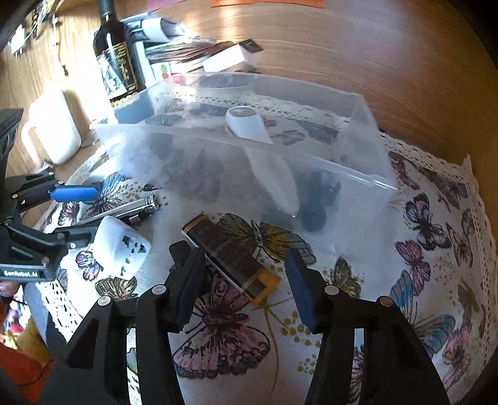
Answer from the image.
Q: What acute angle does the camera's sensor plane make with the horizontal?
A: around 39 deg
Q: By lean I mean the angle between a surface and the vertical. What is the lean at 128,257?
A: around 7 deg
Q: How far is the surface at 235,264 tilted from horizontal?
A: around 13 deg
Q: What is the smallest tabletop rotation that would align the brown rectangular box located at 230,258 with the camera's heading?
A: around 46 deg
